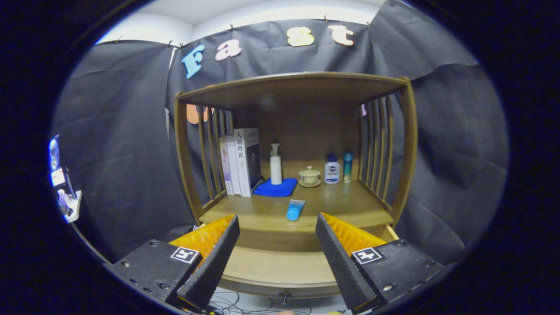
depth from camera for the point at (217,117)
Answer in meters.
0.48 meters

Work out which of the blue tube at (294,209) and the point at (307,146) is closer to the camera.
the blue tube at (294,209)

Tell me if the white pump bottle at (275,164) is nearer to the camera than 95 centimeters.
yes

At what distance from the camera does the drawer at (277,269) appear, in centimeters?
29 centimeters

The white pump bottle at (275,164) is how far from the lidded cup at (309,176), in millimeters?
134 millimeters

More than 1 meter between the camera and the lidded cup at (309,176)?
no

